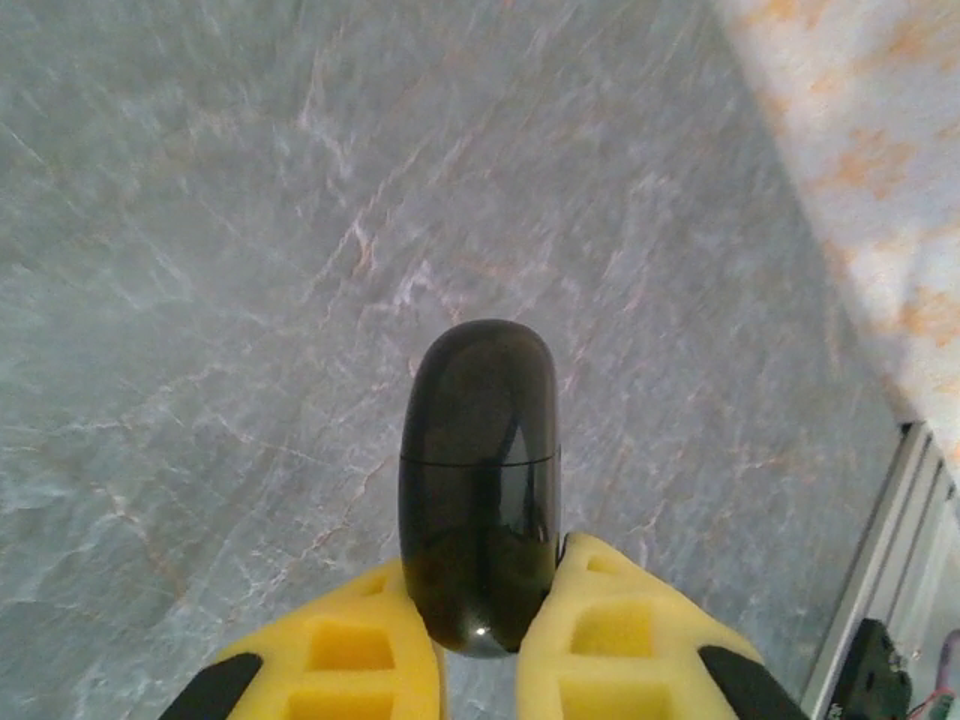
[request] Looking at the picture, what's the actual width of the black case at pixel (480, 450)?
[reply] About 0.8in
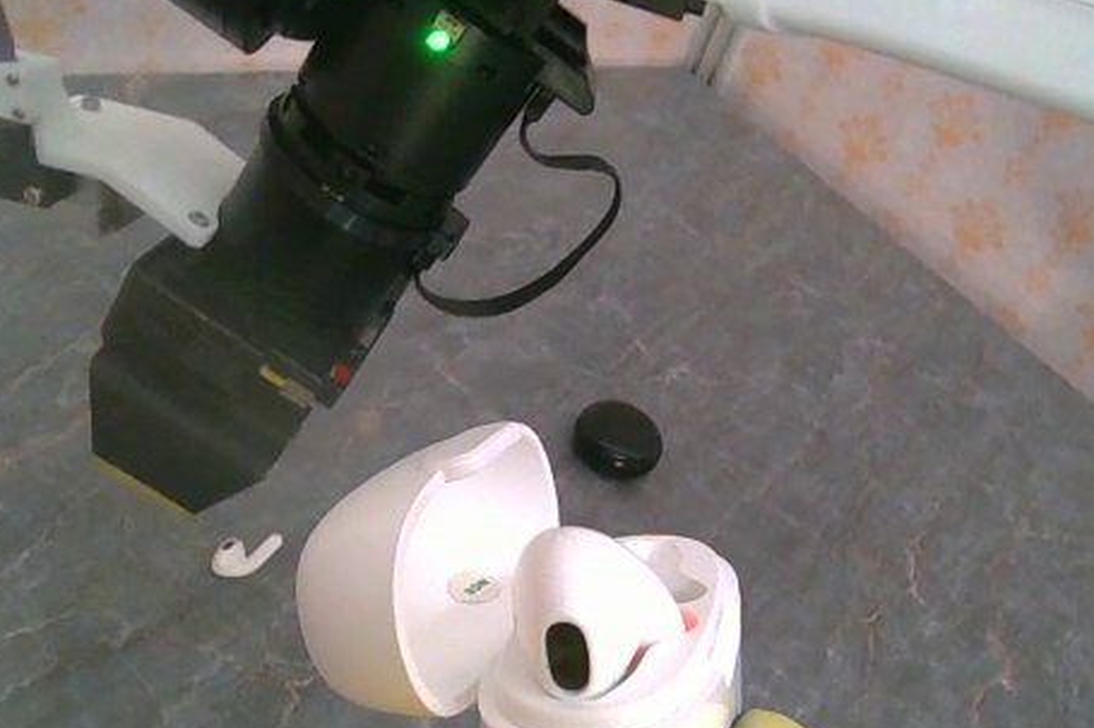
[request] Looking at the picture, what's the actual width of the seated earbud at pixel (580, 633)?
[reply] About 0.5in
